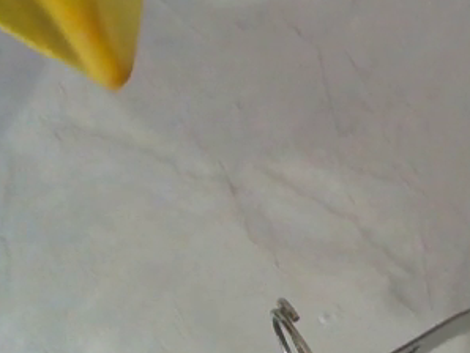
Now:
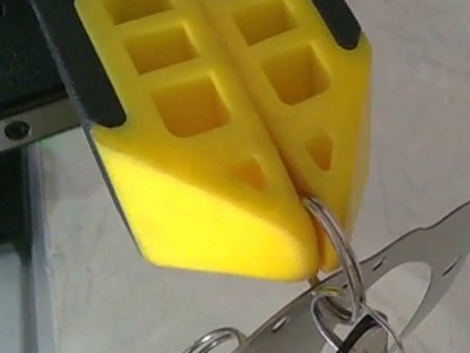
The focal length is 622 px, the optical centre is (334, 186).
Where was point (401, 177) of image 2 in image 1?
[344, 62]
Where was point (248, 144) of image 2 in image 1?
moved
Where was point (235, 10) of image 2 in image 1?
out of view
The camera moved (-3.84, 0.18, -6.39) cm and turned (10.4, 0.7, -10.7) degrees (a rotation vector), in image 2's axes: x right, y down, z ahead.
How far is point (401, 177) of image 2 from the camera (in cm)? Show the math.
Match in image 1: (344, 62)
Lens distortion: small
Without the rotation = (344, 62) rotated by (-10.4, -0.7, 10.7) degrees = (348, 179)
Shift in x = 348 - 401 = -53 px
Pixels from centre = 348 - 334 = 14 px
Depth = (focal length * move right - pixels from centre * move ahead) / shift = (622 * (-3.84) - 14 * (-6.39)) / (-53) = (-2388.48 - (-89.46)) / (-53) = -2299.02 / (-53) = 43.4 cm
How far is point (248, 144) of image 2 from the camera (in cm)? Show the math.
Match in image 1: it moved, so can't triangulate
Estimated depth ≈ 9.7 cm
